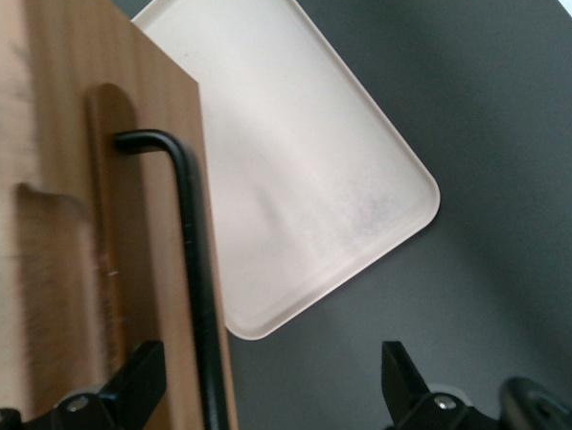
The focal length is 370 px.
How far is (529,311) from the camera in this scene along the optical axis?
350mm

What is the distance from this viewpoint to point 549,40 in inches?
13.61

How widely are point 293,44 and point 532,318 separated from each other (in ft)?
1.208

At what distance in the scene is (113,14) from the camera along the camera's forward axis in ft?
0.593

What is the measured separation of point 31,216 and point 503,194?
1.237 ft

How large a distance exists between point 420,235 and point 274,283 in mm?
161

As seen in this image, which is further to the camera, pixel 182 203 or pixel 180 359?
pixel 180 359

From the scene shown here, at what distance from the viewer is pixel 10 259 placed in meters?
0.116

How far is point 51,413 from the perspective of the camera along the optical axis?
9.8 centimetres

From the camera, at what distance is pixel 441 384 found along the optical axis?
0.367m

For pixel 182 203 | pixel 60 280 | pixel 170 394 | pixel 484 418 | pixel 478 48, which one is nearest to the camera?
pixel 484 418

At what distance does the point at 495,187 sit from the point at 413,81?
134 mm

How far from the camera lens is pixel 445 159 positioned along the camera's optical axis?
1.200 feet

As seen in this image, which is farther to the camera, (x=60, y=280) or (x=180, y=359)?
(x=180, y=359)

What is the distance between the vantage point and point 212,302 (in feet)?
0.493

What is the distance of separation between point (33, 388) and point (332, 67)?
368 millimetres

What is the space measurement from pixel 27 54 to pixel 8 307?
8.3cm

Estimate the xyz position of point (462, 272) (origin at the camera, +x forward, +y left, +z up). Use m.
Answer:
(0.363, -0.176, -0.057)

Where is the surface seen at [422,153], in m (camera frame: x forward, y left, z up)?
(0.370, -0.137, 0.062)

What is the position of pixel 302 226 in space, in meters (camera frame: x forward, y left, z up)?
(0.396, -0.018, -0.013)

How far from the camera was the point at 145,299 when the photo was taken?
17.5 centimetres

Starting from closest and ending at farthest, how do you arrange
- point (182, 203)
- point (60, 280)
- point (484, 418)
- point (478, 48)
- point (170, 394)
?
point (484, 418) → point (60, 280) → point (182, 203) → point (170, 394) → point (478, 48)
